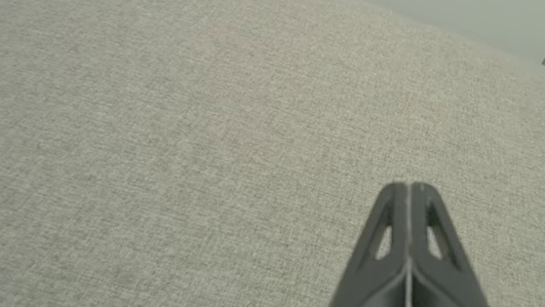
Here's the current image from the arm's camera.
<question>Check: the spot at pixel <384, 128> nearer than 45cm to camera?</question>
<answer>yes</answer>
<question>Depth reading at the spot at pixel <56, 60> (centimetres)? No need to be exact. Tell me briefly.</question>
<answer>About 30cm from the camera.</answer>
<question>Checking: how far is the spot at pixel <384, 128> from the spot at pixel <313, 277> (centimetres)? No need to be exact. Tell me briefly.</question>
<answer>approx 11cm</answer>
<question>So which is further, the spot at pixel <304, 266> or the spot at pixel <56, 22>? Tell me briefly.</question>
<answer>The spot at pixel <56, 22> lies farther out.</answer>
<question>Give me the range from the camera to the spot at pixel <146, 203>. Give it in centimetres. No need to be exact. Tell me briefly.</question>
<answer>About 23cm.</answer>
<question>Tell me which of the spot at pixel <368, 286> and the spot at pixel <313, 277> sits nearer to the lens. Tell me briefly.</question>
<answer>Closer: the spot at pixel <368, 286></answer>
